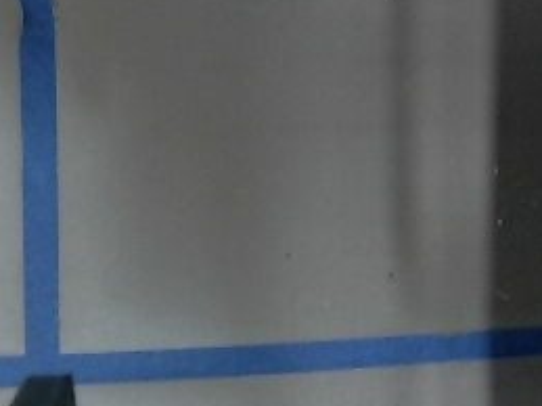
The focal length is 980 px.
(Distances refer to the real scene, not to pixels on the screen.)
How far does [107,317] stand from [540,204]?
0.468 ft

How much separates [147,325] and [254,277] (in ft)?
0.117

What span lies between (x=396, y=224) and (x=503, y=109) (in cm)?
5.0

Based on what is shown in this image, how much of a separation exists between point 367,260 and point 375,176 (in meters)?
0.027

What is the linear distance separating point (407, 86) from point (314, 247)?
58mm

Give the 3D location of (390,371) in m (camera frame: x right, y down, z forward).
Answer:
(0.039, 0.054, 0.326)

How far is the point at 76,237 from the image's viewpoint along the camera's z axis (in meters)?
0.297

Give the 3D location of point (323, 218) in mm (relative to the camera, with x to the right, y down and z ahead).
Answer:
(16, 5, 308)

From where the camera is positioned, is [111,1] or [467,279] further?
[467,279]

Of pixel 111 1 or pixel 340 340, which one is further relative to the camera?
pixel 340 340

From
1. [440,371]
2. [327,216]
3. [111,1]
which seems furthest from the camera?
[440,371]

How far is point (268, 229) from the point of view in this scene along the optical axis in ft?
1.005

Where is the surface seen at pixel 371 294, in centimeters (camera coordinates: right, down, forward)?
(3.2, 2.9, 31.8)

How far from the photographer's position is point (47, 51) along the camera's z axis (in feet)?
0.920

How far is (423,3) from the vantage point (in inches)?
11.61

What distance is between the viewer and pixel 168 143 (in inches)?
11.56

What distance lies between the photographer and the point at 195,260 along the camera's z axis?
0.305 m

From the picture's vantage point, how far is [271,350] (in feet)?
1.039

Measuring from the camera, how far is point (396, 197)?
12.23 inches

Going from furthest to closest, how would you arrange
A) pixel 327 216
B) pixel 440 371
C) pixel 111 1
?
1. pixel 440 371
2. pixel 327 216
3. pixel 111 1

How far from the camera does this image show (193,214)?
11.85 inches

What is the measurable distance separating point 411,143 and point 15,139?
120mm
